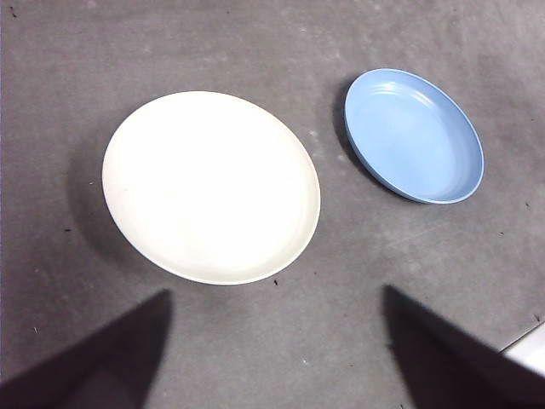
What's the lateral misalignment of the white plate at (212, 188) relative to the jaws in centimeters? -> 6.7 left
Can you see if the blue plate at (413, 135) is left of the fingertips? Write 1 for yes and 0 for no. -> 0
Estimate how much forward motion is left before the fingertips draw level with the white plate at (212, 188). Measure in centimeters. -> 25.7
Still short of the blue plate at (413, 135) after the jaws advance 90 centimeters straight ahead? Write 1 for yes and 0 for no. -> 0
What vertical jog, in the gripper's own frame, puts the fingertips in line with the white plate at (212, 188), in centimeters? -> 4.7 down
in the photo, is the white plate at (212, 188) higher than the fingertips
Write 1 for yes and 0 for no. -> 1
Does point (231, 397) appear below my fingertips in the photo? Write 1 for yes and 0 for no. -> 1
